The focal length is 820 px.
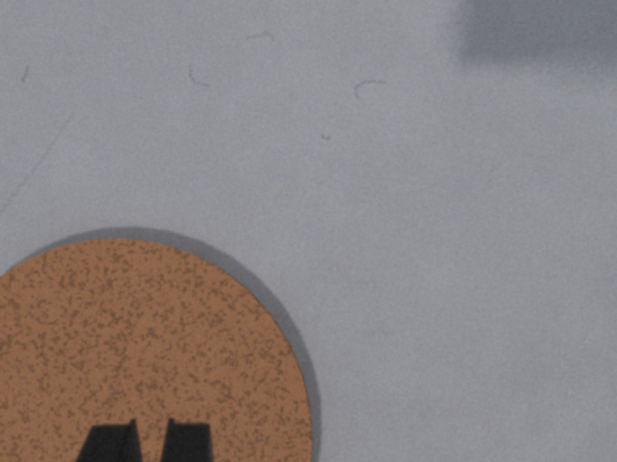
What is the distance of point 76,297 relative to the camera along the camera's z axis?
19.9 cm

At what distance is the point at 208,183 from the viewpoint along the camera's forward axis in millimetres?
204

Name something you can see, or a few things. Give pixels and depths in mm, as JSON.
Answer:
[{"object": "coaster", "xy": [112, 365], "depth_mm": 198}]

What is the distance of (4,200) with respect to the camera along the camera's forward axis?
0.677 ft

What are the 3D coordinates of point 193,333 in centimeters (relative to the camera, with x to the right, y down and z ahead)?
(-2.7, 2.5, 19.7)

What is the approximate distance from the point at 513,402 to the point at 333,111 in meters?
0.08

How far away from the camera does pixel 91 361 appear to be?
19.8 centimetres

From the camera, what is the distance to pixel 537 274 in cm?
19.8

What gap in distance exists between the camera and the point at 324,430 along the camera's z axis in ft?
0.65

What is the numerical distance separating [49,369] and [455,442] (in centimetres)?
9.9

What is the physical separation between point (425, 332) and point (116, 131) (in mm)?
91

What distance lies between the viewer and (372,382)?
0.20 metres

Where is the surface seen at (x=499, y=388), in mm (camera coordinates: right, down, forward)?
(45, 38, 197)

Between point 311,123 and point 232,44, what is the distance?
0.03 metres

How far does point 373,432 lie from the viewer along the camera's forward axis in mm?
197
